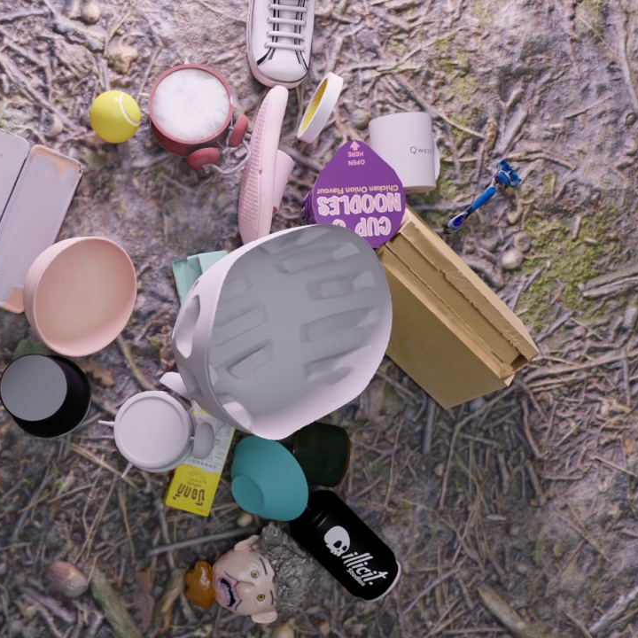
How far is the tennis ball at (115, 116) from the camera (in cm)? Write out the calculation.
Edges: (114, 90), (114, 143)
Actual span parallel to the image plane ≈ 6.9 cm
Apparent span = 143 - 90 = 53 px
Focal length ≈ 810 px
Distance from the camera = focal length · actual span / apparent span = 810 · 6.9 / 53 = 105.5 cm
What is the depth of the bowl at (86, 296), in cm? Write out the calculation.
Edges: (79, 237), (79, 357)
Actual span parallel to the image plane ≈ 15.0 cm
Apparent span = 357 - 237 = 120 px
Distance from the camera = focal length · actual span / apparent span = 810 · 15.0 / 120 = 101.2 cm
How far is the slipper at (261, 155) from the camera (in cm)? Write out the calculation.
Edges: (285, 87), (248, 243)
Actual span parallel to the image plane ≈ 20.9 cm
Apparent span = √((285 - 248)² + (243 - 87)²) = 160 px
Distance from the camera = focal length · actual span / apparent span = 810 · 20.9 / 160 = 105.8 cm
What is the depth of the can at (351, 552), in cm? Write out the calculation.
Edges: (306, 505), (391, 590)
Actual span parallel to the image plane ≈ 16.0 cm
Apparent span = √((391 - 306)² + (590 - 505)²) = 120 px
Distance from the camera = focal length · actual span / apparent span = 810 · 16.0 / 120 = 108.0 cm
